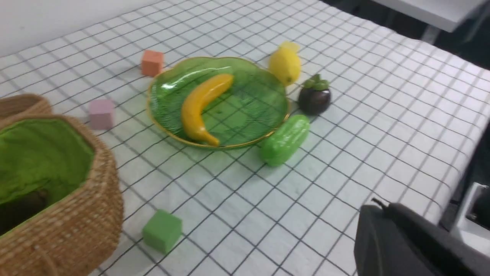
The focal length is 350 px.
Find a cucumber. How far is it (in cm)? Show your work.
Location: (281, 145)
Endpoints: (276, 130), (296, 150)
Apparent size = √((296 − 276)² + (150 − 130)²) = 28 px
Physical size ≈ 4.6 cm
Depth = focal length × physical size / apparent size = 350 × 4.6 / 28 = 57.5 cm
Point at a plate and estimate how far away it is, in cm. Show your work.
Location: (244, 116)
Endpoints: (147, 102), (289, 104)
Apparent size = √((289 − 147)² + (104 − 102)²) = 142 px
Physical size ≈ 24.6 cm
Depth = focal length × physical size / apparent size = 350 × 24.6 / 142 = 60.6 cm
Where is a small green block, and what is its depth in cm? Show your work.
Location: (162, 229)
Endpoints: (152, 247), (172, 214)
Apparent size = √((172 − 152)² + (247 − 214)²) = 39 px
Physical size ≈ 4.6 cm
Depth = focal length × physical size / apparent size = 350 × 4.6 / 39 = 41.3 cm
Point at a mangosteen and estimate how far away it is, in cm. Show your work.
Location: (315, 95)
Endpoints: (302, 111), (327, 81)
Apparent size = √((327 − 302)² + (111 − 81)²) = 39 px
Physical size ≈ 7.0 cm
Depth = focal length × physical size / apparent size = 350 × 7.0 / 39 = 62.8 cm
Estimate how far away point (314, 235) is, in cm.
47.6
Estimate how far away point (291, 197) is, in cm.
51.8
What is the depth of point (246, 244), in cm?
45.6
